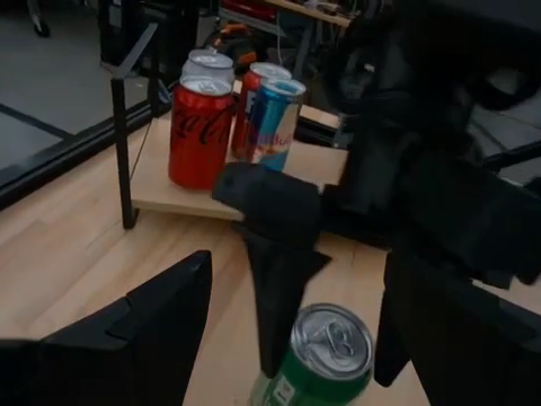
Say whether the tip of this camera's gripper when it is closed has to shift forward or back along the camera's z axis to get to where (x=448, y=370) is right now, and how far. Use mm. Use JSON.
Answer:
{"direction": "back", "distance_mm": 33}

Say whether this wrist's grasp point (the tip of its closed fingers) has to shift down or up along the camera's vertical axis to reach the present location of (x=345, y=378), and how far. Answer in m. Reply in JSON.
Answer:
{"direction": "down", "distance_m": 0.081}

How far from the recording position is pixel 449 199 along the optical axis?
0.16 m

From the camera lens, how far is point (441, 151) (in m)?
0.18

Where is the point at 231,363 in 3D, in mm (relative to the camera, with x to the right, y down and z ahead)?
(-35, 145, 327)

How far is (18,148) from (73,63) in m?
1.25

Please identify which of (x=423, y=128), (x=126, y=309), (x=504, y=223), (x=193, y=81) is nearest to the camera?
(x=126, y=309)

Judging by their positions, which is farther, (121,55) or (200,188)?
(121,55)

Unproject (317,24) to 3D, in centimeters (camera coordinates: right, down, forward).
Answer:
(34.8, -133.5, 272.9)

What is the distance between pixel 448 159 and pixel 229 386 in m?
0.26

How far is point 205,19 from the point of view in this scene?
3.26 metres

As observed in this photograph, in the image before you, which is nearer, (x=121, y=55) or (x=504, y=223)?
(x=504, y=223)

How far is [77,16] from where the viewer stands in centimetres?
367.2

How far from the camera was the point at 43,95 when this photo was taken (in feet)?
7.74

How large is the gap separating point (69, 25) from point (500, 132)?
4297mm

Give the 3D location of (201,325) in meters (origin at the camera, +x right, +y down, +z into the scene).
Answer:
(-0.018, 0.032, 0.094)

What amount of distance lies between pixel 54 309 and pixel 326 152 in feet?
1.41

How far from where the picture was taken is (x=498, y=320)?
6.5 cm

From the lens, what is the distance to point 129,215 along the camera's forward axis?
1.360 feet

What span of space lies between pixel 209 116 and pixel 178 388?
1.059 ft

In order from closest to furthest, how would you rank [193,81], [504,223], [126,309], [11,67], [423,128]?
1. [126,309]
2. [504,223]
3. [423,128]
4. [193,81]
5. [11,67]

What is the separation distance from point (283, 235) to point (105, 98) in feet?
8.95

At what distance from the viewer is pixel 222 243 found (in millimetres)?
447

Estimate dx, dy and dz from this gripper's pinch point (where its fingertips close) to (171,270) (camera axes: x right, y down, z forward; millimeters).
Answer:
(-34, -4, -20)

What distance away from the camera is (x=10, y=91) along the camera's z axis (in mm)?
2300

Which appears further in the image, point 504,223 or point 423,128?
point 423,128

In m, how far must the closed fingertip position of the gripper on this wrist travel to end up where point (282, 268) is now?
0.06
